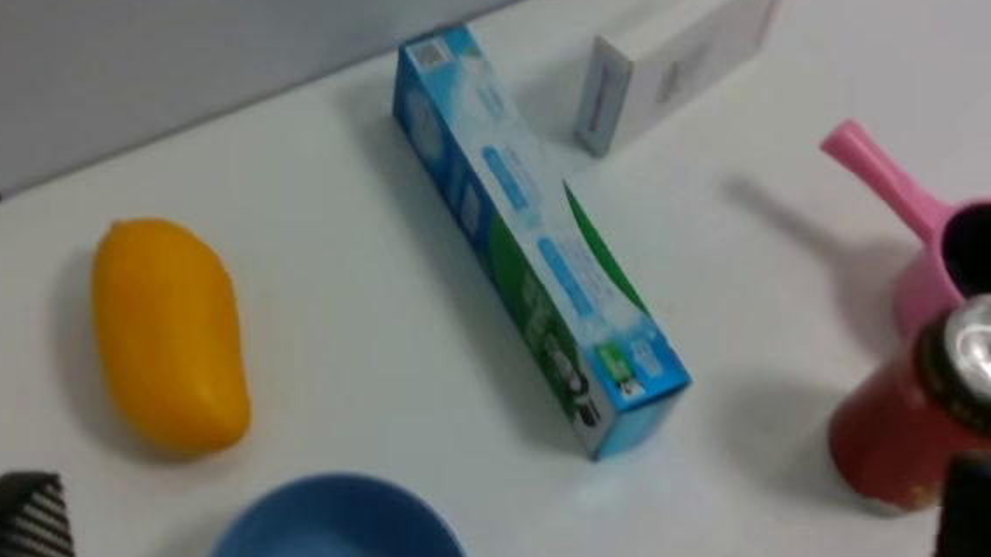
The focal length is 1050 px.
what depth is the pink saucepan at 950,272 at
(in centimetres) 59.0
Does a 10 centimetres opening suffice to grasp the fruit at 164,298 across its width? yes
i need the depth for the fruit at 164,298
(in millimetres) 455
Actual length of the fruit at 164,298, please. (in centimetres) 10.4
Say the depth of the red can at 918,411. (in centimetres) 46.8
